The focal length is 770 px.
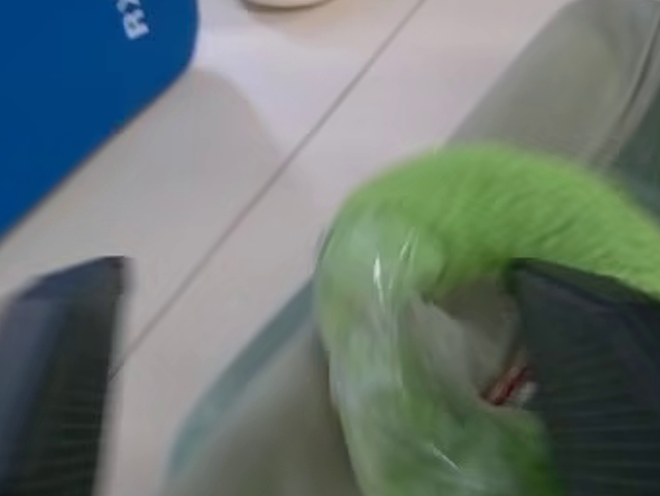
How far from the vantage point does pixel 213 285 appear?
0.361 metres

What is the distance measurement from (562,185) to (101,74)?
14.31 inches

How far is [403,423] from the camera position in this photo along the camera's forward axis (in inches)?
3.99

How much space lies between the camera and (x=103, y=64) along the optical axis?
424 mm

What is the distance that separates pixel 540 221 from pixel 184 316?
0.260m

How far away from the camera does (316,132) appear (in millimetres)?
440

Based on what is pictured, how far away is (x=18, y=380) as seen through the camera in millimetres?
69

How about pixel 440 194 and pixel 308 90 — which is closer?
pixel 440 194

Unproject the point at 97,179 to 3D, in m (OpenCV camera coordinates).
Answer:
(-0.135, -0.040, 0.432)

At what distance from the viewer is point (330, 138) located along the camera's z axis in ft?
1.424

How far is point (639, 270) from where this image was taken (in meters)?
0.108

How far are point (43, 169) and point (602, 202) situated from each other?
0.352 m

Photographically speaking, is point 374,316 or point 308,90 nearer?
point 374,316

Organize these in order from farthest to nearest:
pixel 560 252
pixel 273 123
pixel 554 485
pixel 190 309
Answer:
pixel 273 123 → pixel 190 309 → pixel 560 252 → pixel 554 485

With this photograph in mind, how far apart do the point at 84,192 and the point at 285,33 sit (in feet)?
0.616

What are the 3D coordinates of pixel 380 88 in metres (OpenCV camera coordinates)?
(0.029, -0.097, 0.464)

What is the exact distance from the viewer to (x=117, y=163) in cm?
44.1

